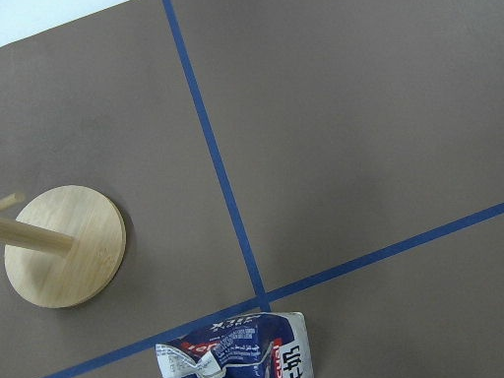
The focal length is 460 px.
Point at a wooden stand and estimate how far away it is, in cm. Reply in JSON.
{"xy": [64, 250], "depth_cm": 46.6}
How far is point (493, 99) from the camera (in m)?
0.50
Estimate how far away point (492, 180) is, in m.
0.48
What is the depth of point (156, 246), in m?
0.48
